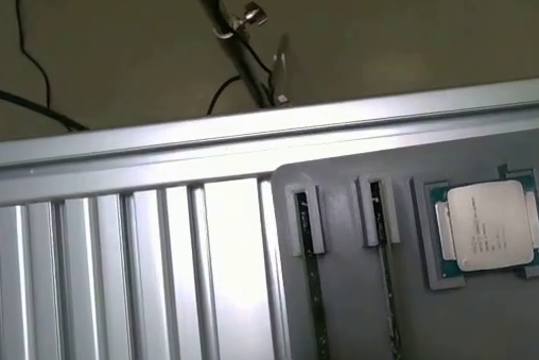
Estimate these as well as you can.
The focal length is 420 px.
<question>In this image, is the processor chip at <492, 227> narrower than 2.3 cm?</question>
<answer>No</answer>
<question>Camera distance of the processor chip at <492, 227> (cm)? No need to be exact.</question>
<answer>20</answer>
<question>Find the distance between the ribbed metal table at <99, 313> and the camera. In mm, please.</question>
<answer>235</answer>
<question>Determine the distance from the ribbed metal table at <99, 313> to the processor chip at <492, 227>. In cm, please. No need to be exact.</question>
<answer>22</answer>
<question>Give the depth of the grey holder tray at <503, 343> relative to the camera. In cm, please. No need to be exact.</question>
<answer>21</answer>
